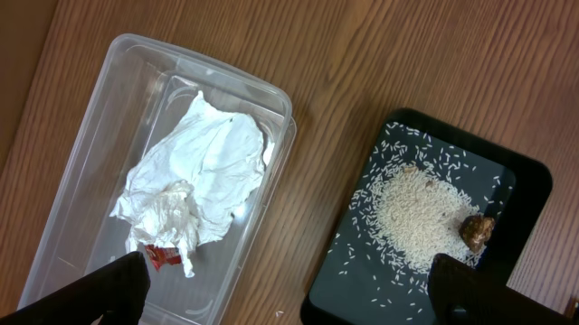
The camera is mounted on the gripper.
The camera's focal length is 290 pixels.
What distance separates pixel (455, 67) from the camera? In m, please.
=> About 0.350 m
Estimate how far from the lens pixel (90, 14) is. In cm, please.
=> About 39.4 cm
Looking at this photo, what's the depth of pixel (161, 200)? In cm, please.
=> About 33.1 cm
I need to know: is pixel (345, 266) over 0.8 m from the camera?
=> No
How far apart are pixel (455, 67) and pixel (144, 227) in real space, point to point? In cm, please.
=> About 40.2 cm
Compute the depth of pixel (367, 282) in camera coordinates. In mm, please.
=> About 359 mm
